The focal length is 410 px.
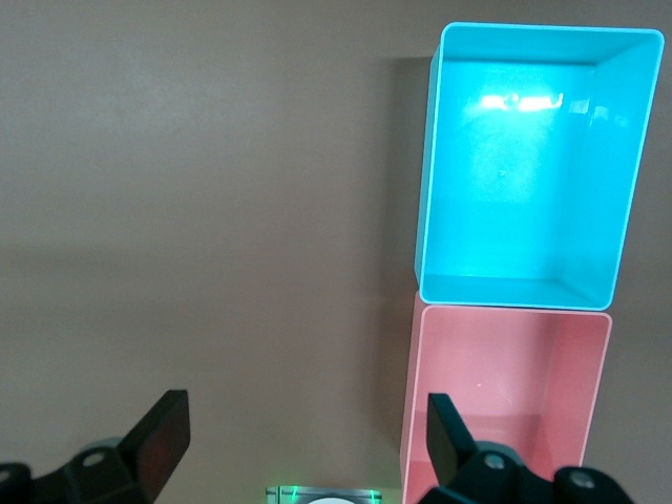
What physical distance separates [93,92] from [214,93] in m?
0.167

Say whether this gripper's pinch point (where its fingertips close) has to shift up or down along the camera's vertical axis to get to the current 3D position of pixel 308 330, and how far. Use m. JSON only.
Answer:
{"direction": "down", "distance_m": 0.057}

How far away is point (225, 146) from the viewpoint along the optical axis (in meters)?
0.566

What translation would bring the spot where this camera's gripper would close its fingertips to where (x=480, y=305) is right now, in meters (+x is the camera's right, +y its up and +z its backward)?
(0.187, -0.004, -0.341)

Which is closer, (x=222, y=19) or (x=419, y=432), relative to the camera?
(x=222, y=19)

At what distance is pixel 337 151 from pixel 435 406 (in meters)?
0.472

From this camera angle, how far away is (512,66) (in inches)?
21.24

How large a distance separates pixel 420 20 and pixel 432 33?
0.022 m

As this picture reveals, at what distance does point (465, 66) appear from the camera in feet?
1.772

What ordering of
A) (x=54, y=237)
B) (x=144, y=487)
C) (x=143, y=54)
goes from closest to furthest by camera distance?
(x=144, y=487) < (x=143, y=54) < (x=54, y=237)

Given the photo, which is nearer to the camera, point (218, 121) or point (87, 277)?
point (218, 121)

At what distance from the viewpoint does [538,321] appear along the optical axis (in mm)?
611

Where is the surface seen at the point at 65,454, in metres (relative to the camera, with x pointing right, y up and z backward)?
(-0.459, -0.338, -0.677)

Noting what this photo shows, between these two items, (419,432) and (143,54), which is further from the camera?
(419,432)

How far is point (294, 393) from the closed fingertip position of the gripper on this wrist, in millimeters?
512

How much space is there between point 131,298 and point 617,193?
2.240 ft

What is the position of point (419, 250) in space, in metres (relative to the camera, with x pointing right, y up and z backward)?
(0.106, 0.004, -0.533)

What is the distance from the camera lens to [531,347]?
0.620 metres

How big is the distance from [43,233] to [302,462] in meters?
0.540

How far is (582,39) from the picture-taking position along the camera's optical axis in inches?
18.02

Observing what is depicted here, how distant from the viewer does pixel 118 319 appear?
62.3cm

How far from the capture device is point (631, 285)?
59.6 cm

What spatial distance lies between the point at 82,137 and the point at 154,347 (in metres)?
0.325

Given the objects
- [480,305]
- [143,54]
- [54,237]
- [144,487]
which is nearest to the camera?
[144,487]

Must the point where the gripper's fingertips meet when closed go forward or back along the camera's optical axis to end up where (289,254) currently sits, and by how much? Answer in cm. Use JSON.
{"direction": "forward", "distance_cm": 43.3}

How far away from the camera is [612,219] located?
0.499 metres

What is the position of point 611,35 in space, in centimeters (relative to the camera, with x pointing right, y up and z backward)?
(30.1, 24.1, -44.4)
